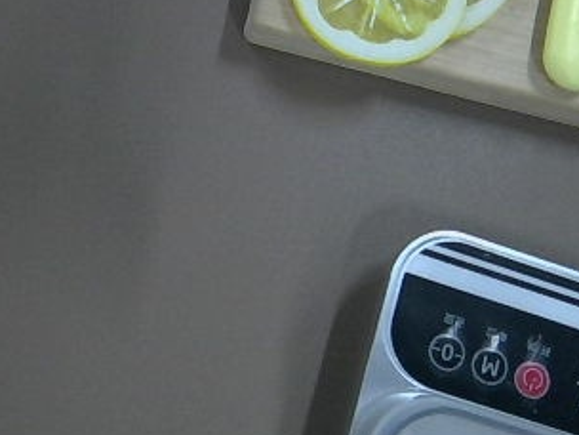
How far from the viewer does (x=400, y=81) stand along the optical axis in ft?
1.059

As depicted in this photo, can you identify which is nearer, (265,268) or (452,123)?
(265,268)

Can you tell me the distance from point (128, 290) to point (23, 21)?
0.322 feet

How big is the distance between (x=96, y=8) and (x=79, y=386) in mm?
128

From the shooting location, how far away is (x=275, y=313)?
29.9cm

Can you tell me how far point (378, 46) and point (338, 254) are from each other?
70 mm

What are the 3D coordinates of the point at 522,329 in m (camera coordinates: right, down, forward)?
(0.074, 0.036, 0.297)

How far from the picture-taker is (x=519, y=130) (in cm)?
33.2

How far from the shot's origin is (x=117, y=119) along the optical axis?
11.65 inches

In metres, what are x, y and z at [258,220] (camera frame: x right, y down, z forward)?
(-0.011, 0.001, 0.302)

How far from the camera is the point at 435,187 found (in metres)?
0.320

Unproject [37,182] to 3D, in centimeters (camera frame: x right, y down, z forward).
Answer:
(-8.3, -1.2, 28.6)

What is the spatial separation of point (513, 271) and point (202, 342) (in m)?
0.103

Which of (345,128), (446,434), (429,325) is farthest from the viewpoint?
(345,128)

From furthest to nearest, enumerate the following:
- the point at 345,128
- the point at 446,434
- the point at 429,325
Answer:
1. the point at 345,128
2. the point at 429,325
3. the point at 446,434

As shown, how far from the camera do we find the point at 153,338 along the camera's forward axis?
0.941ft

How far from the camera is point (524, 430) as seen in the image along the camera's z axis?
27.5 cm

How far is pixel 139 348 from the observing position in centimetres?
28.5

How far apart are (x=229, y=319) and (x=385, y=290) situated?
5.1cm

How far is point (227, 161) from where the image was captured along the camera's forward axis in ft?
0.995

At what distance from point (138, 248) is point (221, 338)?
0.041 meters

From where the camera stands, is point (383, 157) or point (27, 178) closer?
point (27, 178)

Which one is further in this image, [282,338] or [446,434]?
[282,338]
